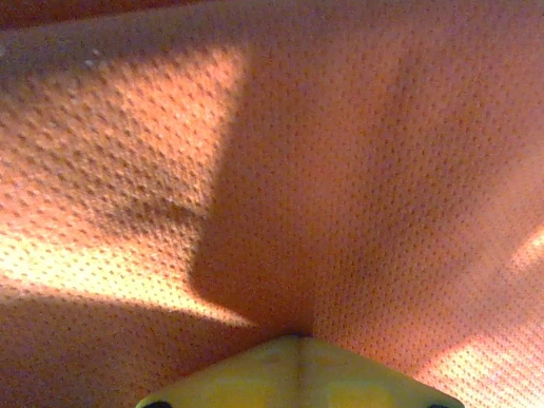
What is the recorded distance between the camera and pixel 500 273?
0.089 m

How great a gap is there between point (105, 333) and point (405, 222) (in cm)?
5.9

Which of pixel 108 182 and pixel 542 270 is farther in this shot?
pixel 542 270

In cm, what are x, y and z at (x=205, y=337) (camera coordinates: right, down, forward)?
(-1.3, 2.6, 8.0)

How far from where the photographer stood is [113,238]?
0.068m

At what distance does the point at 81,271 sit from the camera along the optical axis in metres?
0.068

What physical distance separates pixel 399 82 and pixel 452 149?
0.017 metres

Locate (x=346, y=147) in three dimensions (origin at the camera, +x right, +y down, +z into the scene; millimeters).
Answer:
(13, -10, 73)

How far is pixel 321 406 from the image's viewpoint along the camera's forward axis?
0.205ft

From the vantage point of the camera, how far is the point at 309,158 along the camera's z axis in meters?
0.072

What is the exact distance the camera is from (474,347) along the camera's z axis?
0.093m

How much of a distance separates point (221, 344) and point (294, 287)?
0.73 inches

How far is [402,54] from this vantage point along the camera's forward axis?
0.223 ft

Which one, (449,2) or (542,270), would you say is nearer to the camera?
(449,2)

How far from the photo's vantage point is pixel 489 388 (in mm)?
96

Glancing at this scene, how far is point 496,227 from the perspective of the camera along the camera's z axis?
0.275 ft

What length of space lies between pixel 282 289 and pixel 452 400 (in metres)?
0.035

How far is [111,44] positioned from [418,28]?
4.8cm

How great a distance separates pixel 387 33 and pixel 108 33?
4.3cm

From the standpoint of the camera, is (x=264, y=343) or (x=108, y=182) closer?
(x=108, y=182)

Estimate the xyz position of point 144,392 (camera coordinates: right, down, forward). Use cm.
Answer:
(-2.5, 3.7, 8.2)
